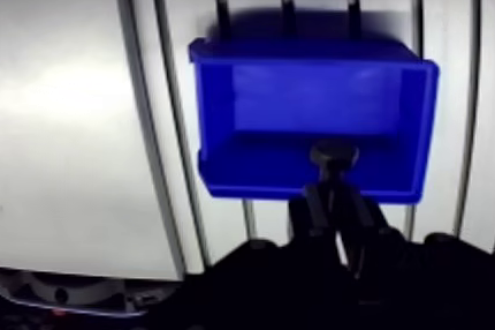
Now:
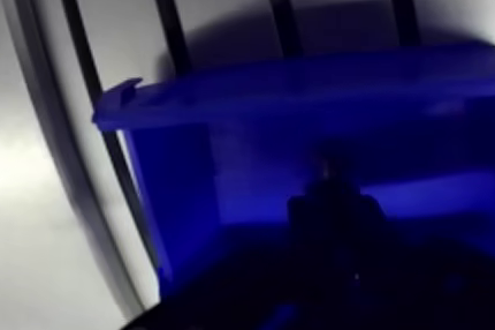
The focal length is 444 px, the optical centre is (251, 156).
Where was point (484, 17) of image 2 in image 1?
[400, 28]
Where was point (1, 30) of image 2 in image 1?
out of view
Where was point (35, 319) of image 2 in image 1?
[79, 202]
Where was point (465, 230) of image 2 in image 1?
[379, 145]
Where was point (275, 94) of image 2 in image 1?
[291, 55]
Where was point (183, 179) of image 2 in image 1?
[220, 98]
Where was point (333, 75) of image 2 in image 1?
[316, 50]
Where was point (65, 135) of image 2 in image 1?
[138, 67]
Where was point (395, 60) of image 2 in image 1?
[346, 46]
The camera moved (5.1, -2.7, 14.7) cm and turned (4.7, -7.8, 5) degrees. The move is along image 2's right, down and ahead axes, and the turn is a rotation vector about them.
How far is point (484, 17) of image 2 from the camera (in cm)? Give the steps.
In image 1: (400, 28)
Lens distortion: too large to triangulate
Depth ≈ 16.0 cm
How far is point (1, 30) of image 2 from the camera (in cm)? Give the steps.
In image 1: out of view, so can't triangulate
Depth ≈ 19.6 cm
